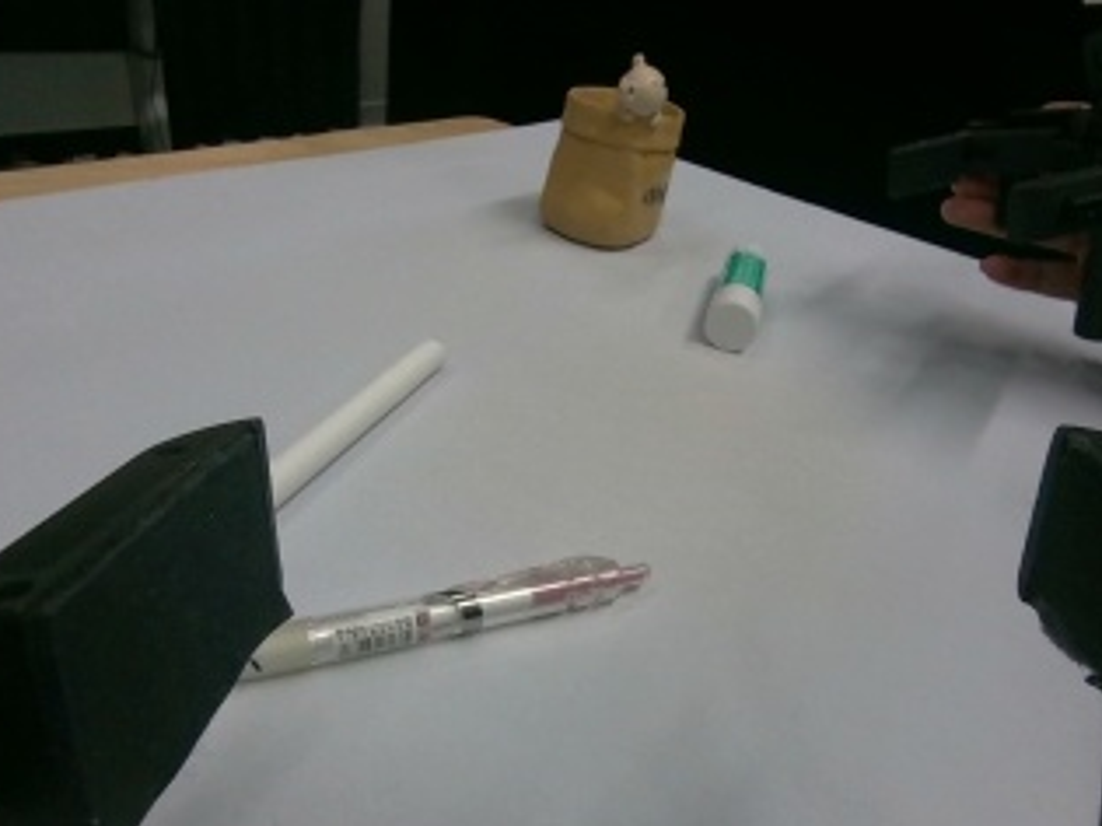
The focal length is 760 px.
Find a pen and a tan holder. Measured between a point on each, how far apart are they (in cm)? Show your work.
Pen: at (575, 586), depth ≈ 21.7 cm
Tan holder: at (610, 166), depth ≈ 43.5 cm
Difference in the image plane ≈ 19.4 cm
Depth difference = 43.5 − 21.7 = 21.8 cm
Distance = √(difference in the image plane² + depth difference²) = √(19.4² + 21.8²) = 29.2 cm
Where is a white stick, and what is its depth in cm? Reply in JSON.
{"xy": [358, 414], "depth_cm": 26.1}
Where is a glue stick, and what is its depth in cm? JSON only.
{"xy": [732, 309], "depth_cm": 36.3}
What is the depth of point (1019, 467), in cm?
32.9
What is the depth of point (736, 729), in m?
0.192
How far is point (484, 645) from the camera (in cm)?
20.1
